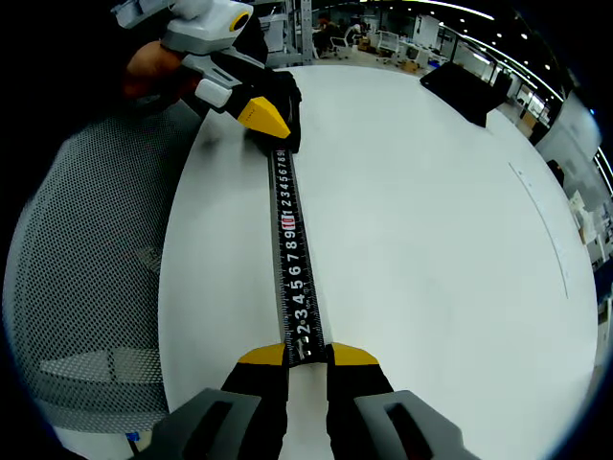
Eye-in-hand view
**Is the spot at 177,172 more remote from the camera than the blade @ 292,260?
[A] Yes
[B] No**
A

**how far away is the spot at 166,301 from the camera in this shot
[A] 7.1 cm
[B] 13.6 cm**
B

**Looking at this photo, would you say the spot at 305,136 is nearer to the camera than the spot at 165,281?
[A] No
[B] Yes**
A

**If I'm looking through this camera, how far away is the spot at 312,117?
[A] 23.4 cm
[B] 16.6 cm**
A

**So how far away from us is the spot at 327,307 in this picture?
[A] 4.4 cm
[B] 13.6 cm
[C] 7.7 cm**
B

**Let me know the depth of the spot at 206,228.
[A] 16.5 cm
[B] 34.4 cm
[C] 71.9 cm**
A

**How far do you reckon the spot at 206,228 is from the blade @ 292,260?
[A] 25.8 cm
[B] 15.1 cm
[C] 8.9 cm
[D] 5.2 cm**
C

